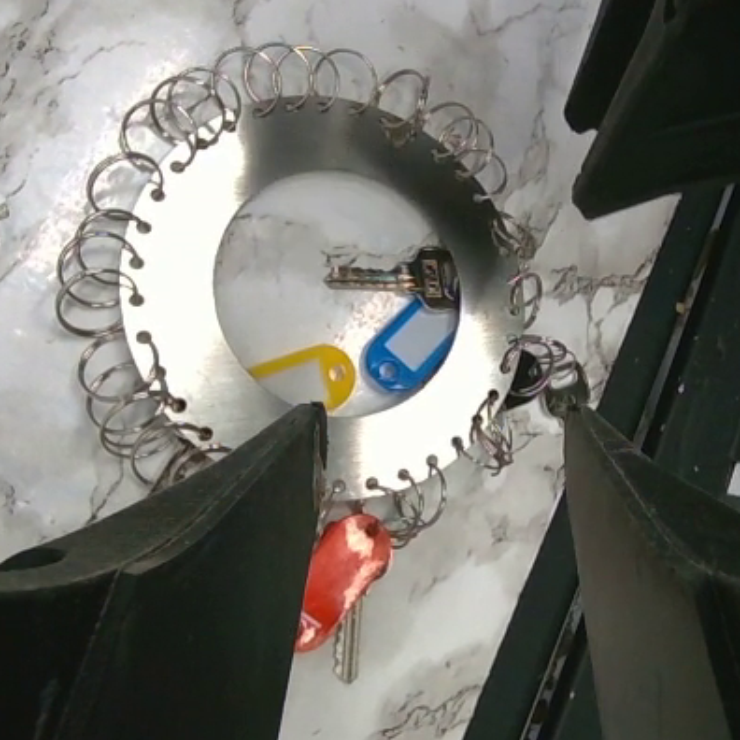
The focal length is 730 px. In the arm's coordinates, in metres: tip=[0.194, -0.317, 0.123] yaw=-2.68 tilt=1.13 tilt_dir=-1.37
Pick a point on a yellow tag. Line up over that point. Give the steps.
Yellow tag: at (339, 369)
Going straight down, the gripper lands at: (296, 441)
Offset right in the picture ≈ 0.013 m
Offset up in the picture ≈ 0.025 m
Picture right, in the arm's axes = (cos(yaw), sin(yaw)) = (cos(-2.68), sin(-2.68)) = (-0.895, -0.445)
Picture up, in the arm's axes = (-sin(yaw), cos(yaw)) = (0.445, -0.895)
Move = offset right * picture right + offset up * picture up = 0.013 * (-0.895, -0.445) + 0.025 * (0.445, -0.895) = (-0.001, -0.028) m
Target = tip + move = (0.194, -0.317) + (-0.001, -0.028) = (0.193, -0.345) m
Length of the move = sqrt((-0.001)^2 + (-0.028)^2) = 0.028 m
Lined up before moving (within 0.02 m)? 0.028 >= 0.02, so no
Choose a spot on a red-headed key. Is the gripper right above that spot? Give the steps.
Red-headed key: at (350, 555)
Going straight down, the gripper lands at: (296, 441)
Offset right in the picture ≈ 0.017 m
Offset up in the picture ≈ -0.036 m
Picture right, in the arm's axes = (cos(yaw), sin(yaw)) = (cos(-2.68), sin(-2.68)) = (-0.895, -0.445)
Picture up, in the arm's axes = (-sin(yaw), cos(yaw)) = (0.445, -0.895)
Move = offset right * picture right + offset up * picture up = 0.017 * (-0.895, -0.445) + (-0.036) * (0.445, -0.895) = (-0.031, 0.025) m
Target = tip + move = (0.194, -0.317) + (-0.031, 0.025) = (0.163, -0.292) m
Length of the move = sqrt((-0.031)^2 + 0.025^2) = 0.040 m
Lined up (within 0.02 m)? 0.040 >= 0.02, so no
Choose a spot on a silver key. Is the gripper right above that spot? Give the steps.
Silver key: at (346, 647)
Going straight down, the gripper lands at: (296, 441)
Offset right in the picture ≈ 0.021 m
Offset up in the picture ≈ -0.067 m
Picture right, in the arm's axes = (cos(yaw), sin(yaw)) = (cos(-2.68), sin(-2.68)) = (-0.895, -0.445)
Picture up, in the arm's axes = (-sin(yaw), cos(yaw)) = (0.445, -0.895)
Move = offset right * picture right + offset up * picture up = 0.021 * (-0.895, -0.445) + (-0.067) * (0.445, -0.895) = (-0.049, 0.051) m
Target = tip + move = (0.194, -0.317) + (-0.049, 0.051) = (0.145, -0.266) m
Length of the move = sqrt((-0.049)^2 + 0.051^2) = 0.071 m
Lined up (within 0.02 m)? 0.071 >= 0.02, so no
